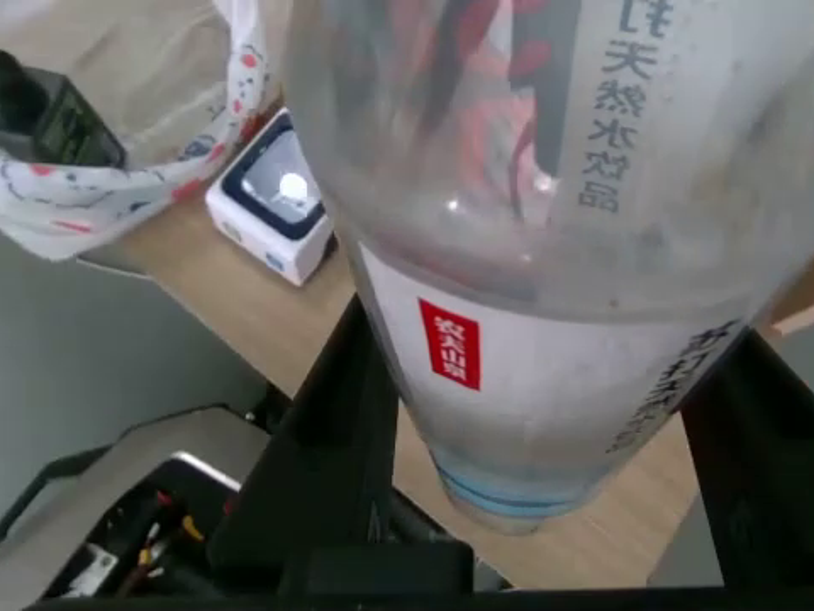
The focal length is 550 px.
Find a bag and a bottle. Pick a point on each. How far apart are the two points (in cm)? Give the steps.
Bag: pixel (141, 51), depth ~ 53.0 cm
Bottle: pixel (48, 128), depth ~ 40.8 cm
Difference across the image ~ 11.4 cm
Depth difference = 53.0 - 40.8 = 12.2 cm
Straight-line distance = sqrt(difference across the image**2 + depth difference**2) = sqrt(11.4**2 + 12.2**2) = 16.7 cm
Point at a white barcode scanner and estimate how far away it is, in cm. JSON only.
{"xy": [267, 209], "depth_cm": 45.4}
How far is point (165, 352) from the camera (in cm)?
112.9
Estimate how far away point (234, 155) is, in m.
0.48
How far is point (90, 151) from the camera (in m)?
0.45
